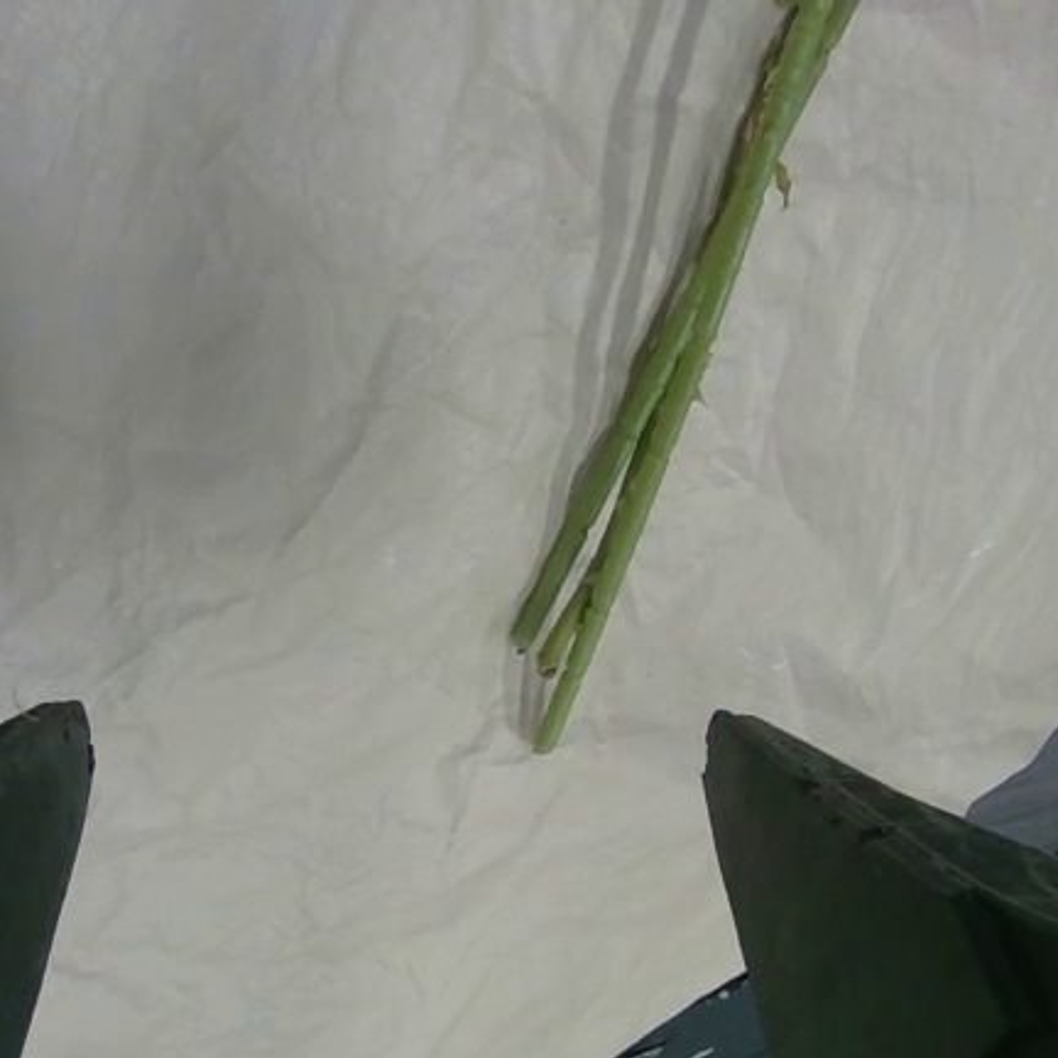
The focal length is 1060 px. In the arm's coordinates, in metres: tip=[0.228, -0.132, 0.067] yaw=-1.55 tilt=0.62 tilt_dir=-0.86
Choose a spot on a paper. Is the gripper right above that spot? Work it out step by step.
Paper: at (3, 353)
Where the gripper would land: (240, 561)
Offset right in the picture ≈ -0.034 m
Offset up in the picture ≈ 0.044 m
Picture right, in the arm's axes = (cos(yaw), sin(yaw)) = (cos(-1.55), sin(-1.55)) = (0.021, -1.000)
Picture up, in the arm's axes = (-sin(yaw), cos(yaw)) = (1.000, 0.021)
Move = offset right × picture right + offset up × picture up = -0.034 × (0.021, -1.000) + 0.044 × (1.000, 0.021) = (0.043, 0.035) m
Goal = tip + move = (0.228, -0.132) + (0.043, 0.035) = (0.271, -0.097) m
Length of the move = √(0.043² + 0.035²) = 0.055 m
Lined up (within 0.02 m)? 0.055 ≥ 0.02, so no
